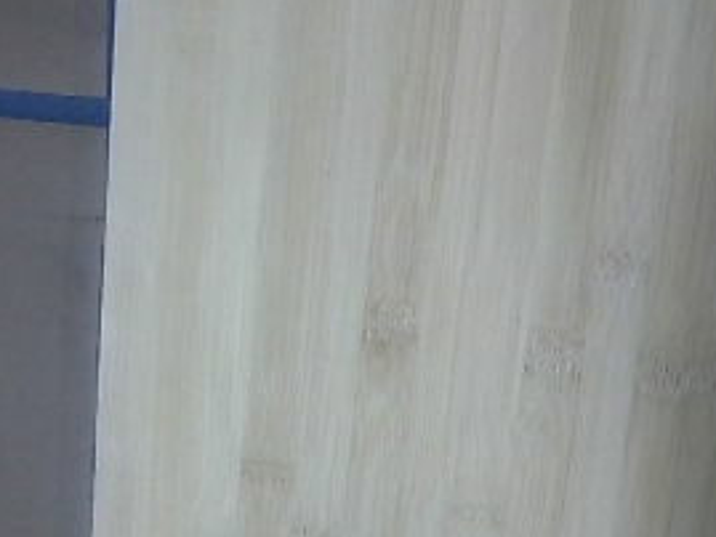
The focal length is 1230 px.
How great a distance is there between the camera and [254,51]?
42.4 cm

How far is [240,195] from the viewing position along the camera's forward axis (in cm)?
43.4

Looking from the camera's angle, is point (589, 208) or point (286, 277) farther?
point (286, 277)

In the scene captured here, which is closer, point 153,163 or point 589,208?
point 589,208

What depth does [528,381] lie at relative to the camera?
42.4cm

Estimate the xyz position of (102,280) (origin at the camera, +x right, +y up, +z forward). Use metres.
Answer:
(-0.089, -0.005, 0.457)

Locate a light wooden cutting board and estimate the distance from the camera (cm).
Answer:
(464, 309), 42.4 cm

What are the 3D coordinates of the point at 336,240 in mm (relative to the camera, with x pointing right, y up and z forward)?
(-7, 9, 430)

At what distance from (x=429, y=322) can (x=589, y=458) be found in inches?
2.90

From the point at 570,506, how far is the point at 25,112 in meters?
0.235

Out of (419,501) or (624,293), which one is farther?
(419,501)

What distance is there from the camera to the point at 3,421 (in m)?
0.477

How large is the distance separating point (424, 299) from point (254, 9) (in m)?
0.112

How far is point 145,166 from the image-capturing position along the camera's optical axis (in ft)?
1.443

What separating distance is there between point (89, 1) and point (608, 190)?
187mm

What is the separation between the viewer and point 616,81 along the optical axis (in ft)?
1.315

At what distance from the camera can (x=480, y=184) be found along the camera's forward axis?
1.364 ft

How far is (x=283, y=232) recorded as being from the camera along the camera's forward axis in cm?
43.3
